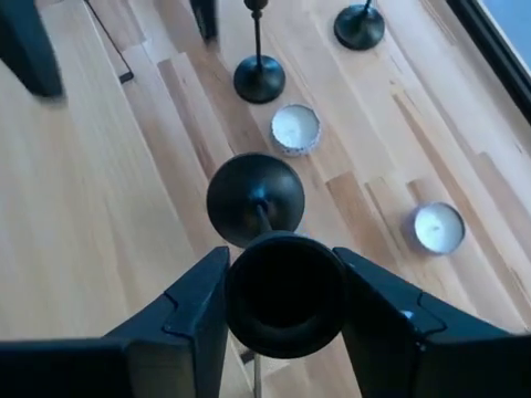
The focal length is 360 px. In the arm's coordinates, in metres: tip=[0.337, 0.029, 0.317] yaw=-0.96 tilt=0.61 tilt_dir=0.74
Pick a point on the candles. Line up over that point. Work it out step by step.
Candles: pixel (295, 128)
Spot straight below the gripper: (287, 259)
Offset right in the image ≈ 0.015 m
Offset up in the image ≈ 0.181 m
Image right, in the arm's axes = (cos(yaw), sin(yaw)) = (cos(-0.96), sin(-0.96)) = (0.574, -0.819)
Image up, in the arm's axes = (-sin(yaw), cos(yaw)) = (0.819, 0.574)
Move = offset right × image right + offset up × image up = 0.015 × (0.574, -0.819) + 0.181 × (0.819, 0.574) = (0.157, 0.092) m
New position = tip + move = (0.337, 0.029) + (0.157, 0.092) = (0.494, 0.121) m
Distance to move = √(0.157² + 0.092²) = 0.182 m
Lined up to begin with (within 0.02 m)? 0.182 ≥ 0.02, so no
